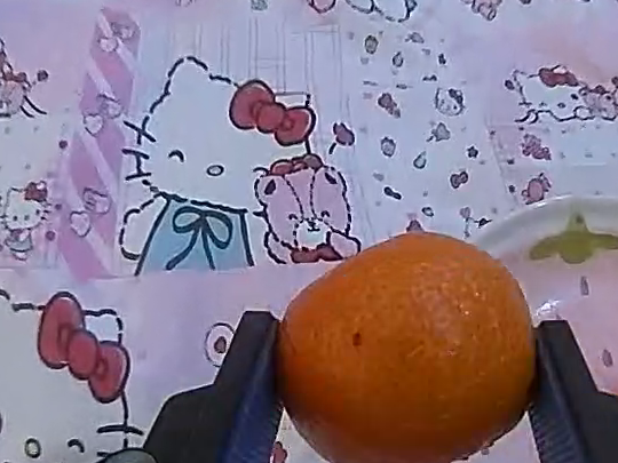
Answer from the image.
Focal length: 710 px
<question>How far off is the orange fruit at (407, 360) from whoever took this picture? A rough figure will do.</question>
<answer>The camera is 4 in from the orange fruit at (407, 360).</answer>
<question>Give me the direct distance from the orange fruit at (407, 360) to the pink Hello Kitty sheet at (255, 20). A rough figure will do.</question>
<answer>Just about 13 in.</answer>
